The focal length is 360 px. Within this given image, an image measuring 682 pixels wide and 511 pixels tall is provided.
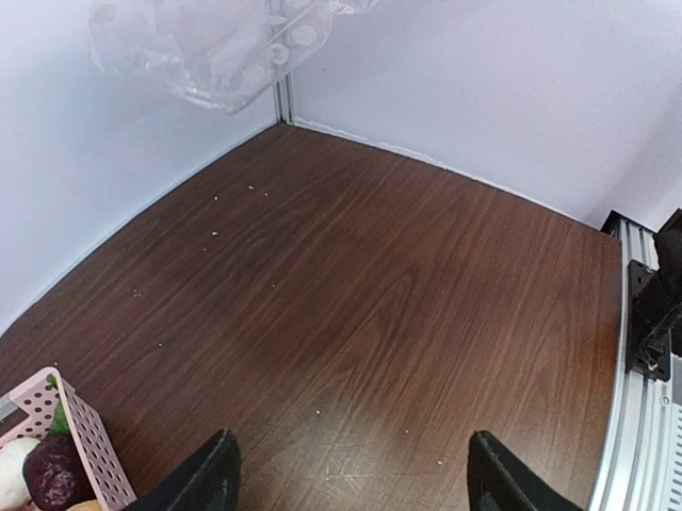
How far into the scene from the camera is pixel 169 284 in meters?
0.412

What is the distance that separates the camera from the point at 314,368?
0.341 metres

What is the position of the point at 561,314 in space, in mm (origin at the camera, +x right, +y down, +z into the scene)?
(255, 59, 381)

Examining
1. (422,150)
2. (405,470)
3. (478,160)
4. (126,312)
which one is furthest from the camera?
(422,150)

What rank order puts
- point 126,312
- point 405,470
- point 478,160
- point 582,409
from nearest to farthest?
1. point 405,470
2. point 582,409
3. point 126,312
4. point 478,160

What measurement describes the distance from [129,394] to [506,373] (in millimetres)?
392

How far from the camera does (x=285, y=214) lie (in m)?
0.502

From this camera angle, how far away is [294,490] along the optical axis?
0.852 feet

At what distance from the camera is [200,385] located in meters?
0.324

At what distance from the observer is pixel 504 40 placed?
1.465 ft

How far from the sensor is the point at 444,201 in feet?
1.724

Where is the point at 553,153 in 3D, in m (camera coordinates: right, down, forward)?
(0.344, -0.190, 0.521)

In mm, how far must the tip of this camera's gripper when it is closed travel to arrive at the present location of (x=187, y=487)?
48

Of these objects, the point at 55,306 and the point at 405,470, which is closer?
the point at 405,470

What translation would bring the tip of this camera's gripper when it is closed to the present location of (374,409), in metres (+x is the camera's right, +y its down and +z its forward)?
(0.022, 0.079, 0.219)

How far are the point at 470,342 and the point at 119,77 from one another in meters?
0.601

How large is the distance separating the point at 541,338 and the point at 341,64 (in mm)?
586

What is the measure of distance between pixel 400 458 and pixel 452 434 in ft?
0.173

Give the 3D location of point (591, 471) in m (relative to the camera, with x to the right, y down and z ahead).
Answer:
(0.233, 0.197, 0.252)

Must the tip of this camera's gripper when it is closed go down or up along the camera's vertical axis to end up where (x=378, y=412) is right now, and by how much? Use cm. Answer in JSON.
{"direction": "down", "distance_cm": 8.1}

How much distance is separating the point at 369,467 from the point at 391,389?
3.14 inches

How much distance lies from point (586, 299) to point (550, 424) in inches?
7.43

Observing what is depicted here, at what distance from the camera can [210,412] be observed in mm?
305

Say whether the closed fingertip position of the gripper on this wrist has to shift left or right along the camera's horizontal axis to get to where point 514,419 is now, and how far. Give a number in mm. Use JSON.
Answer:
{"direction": "right", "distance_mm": 156}

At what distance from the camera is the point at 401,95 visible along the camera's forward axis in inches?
23.75

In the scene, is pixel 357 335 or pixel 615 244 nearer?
pixel 357 335
